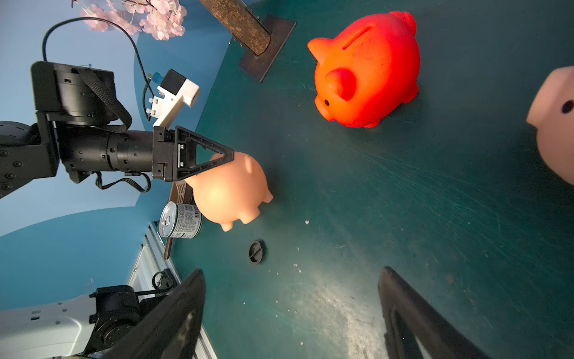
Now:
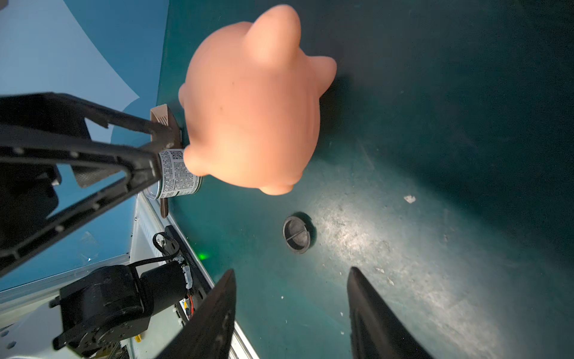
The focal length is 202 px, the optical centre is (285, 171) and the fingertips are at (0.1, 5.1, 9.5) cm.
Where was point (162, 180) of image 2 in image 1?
[176, 222]
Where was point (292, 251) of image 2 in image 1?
[252, 264]
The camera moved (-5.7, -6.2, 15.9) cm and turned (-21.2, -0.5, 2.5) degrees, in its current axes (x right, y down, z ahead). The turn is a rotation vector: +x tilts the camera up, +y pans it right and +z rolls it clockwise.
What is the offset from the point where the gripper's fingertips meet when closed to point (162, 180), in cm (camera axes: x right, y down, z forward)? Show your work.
Match in image 1: (176, 222)
Lens distortion: small, but non-square pixels can throw off triangulation
Depth ≈ 29.1 cm
Right of the camera = (x - centre x) * depth / focal length = (162 - 285) * 29.1 / 202 = -17.7 cm
Down from the camera = (y - centre y) * depth / focal length = (180 - 171) * 29.1 / 202 = 1.3 cm
Offset = (right, down, depth) - fingertips = (-17.7, 1.3, 29.1) - (0.1, 5.1, 9.5) = (-17.8, -3.8, 19.6) cm
Would closing now pinch that exact spot? no
